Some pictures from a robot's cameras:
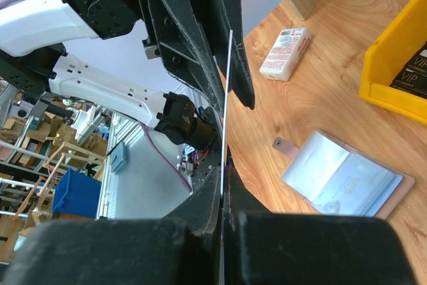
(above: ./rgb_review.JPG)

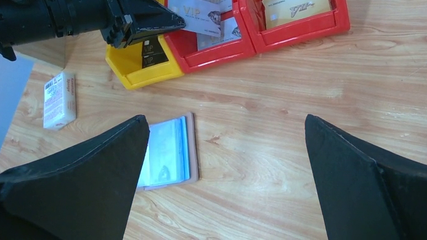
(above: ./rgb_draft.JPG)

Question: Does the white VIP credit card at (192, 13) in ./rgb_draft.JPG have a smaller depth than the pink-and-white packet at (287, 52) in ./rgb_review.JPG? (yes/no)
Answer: yes

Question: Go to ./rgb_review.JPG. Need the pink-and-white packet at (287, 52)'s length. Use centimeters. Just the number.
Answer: 11.7

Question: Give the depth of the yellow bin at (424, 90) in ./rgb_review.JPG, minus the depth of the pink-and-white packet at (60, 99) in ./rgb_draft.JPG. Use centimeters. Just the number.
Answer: -22.1

